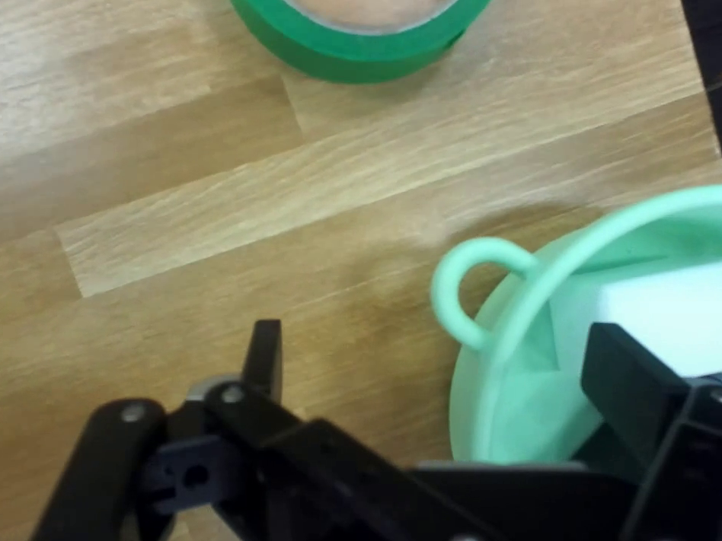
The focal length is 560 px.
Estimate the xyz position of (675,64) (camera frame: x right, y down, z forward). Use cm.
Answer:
(12.1, -8.0, 22.4)

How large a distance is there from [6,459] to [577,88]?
0.248 meters

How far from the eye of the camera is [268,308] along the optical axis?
0.202 metres

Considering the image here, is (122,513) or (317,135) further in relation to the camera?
(317,135)

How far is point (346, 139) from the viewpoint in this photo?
0.669 feet

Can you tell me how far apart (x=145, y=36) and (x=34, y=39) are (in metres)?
0.037

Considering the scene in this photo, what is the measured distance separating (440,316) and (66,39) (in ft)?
0.514

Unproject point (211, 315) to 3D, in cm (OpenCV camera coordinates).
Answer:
(-5.4, 1.6, 19.8)

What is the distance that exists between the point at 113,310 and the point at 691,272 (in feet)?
0.640

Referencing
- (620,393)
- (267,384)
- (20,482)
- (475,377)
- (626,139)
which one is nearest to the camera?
(267,384)

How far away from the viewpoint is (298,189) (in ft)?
0.662

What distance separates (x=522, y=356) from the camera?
0.213 m

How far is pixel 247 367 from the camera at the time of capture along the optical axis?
12.9 cm

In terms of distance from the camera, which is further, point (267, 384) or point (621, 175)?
point (621, 175)

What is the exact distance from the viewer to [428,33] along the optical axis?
181 mm

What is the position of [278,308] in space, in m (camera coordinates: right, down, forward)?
(-0.030, 0.014, 0.202)

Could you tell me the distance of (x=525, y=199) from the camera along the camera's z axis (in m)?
0.216

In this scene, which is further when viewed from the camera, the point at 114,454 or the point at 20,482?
the point at 20,482

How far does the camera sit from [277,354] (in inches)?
5.36

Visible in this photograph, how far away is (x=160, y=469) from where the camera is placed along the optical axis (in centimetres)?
10.6

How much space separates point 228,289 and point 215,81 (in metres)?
0.074

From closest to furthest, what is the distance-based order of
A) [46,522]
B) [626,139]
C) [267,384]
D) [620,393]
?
[46,522] → [267,384] → [620,393] → [626,139]

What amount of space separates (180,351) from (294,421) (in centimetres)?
10.5
